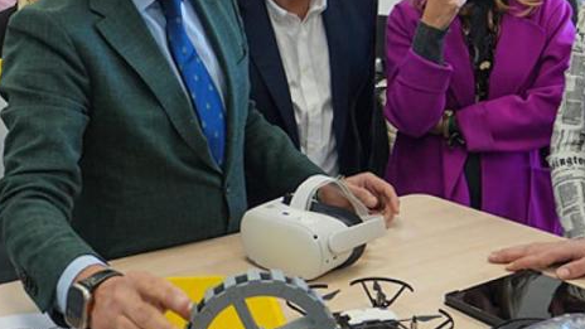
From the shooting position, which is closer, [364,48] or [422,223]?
[422,223]

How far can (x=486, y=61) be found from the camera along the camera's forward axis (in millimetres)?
2076

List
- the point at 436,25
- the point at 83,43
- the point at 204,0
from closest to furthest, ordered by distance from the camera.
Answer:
1. the point at 83,43
2. the point at 204,0
3. the point at 436,25

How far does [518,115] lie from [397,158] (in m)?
0.33

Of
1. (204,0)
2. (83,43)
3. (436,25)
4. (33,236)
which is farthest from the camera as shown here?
(436,25)

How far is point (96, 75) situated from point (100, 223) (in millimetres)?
273

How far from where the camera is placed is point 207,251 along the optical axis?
54.8 inches

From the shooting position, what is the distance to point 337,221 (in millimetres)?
1295

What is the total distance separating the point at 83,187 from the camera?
1.34 metres

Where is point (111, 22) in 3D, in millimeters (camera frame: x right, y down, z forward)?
(-294, -233, 1273)

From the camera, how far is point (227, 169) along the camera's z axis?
1.44m

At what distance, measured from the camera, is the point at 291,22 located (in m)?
1.99

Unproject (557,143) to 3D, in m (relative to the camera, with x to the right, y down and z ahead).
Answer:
(0.57, -0.05, 1.88)

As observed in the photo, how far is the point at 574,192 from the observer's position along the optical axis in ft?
5.92

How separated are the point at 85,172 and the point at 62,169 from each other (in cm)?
20

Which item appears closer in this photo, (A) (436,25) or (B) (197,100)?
(B) (197,100)

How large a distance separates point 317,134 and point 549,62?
59 centimetres

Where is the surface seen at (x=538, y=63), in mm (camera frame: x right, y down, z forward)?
(595, -250, 2079)

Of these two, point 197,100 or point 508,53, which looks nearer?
point 197,100

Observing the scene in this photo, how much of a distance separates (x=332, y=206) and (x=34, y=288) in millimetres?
534

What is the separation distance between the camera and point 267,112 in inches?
75.5

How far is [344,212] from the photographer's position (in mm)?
1336

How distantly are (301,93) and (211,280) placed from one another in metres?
0.87
